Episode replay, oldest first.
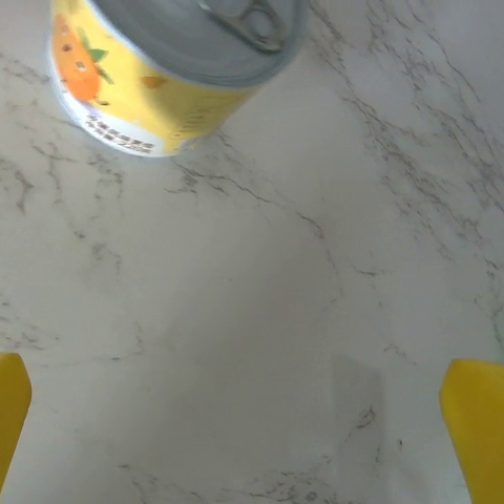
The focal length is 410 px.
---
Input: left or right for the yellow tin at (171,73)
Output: For the yellow tin at (171,73), it's left.
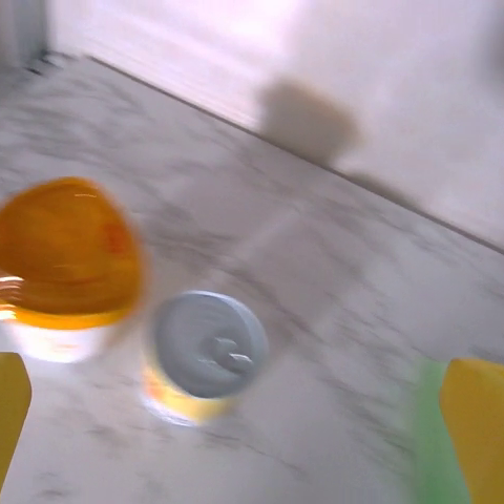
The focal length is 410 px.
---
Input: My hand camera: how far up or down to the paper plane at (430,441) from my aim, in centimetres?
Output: Estimate: 22.4 centimetres down.
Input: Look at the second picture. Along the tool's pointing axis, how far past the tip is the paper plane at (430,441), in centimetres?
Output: 14.5 centimetres in the pointing direction.
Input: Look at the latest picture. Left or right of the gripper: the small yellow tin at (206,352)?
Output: Left, as far as I can tell.
